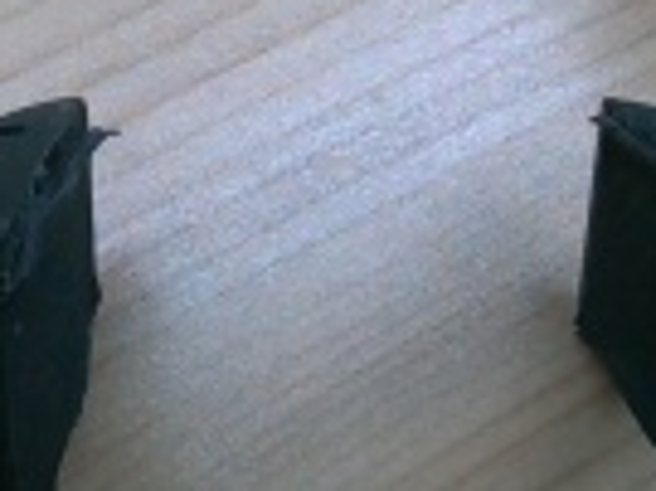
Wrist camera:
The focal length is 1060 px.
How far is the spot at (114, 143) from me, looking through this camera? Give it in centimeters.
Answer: 11.8 cm.
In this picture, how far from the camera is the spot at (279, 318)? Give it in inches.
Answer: 4.4 in.
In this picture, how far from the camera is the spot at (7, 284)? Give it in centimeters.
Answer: 7.0 cm.
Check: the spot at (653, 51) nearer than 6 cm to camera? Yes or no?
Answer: No.
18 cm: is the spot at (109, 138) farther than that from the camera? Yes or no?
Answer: No.
